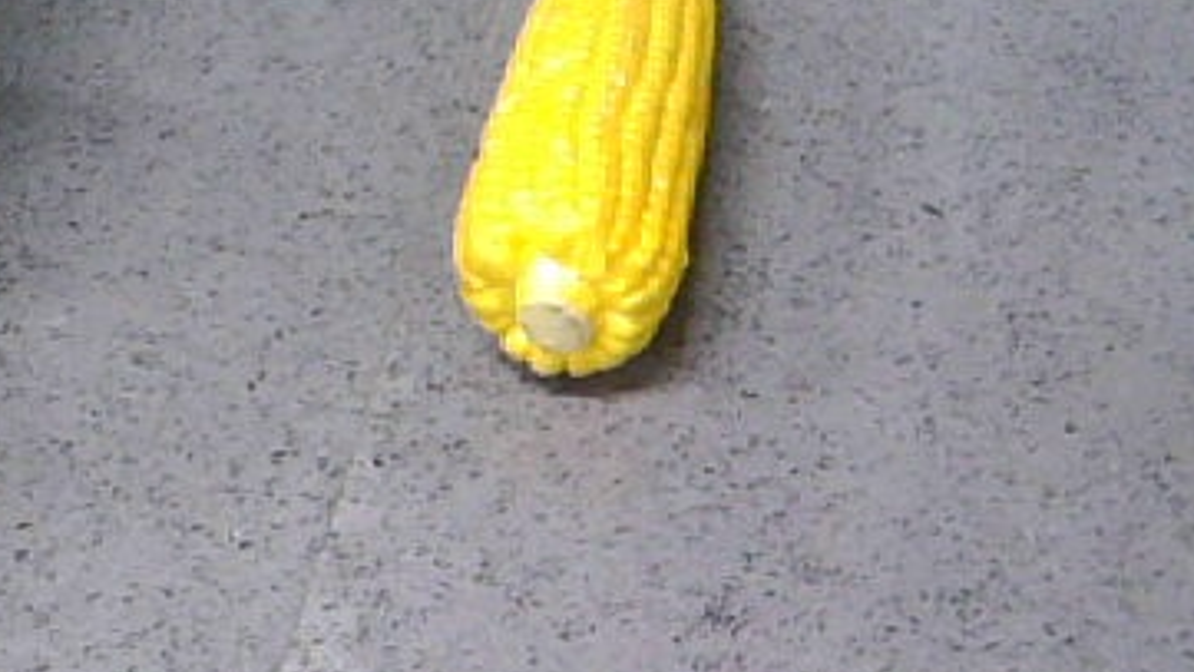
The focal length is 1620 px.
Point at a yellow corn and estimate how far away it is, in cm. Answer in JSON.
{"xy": [583, 177], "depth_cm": 34.2}
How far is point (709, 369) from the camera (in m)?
0.371
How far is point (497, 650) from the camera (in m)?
0.323
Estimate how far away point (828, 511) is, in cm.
34.4
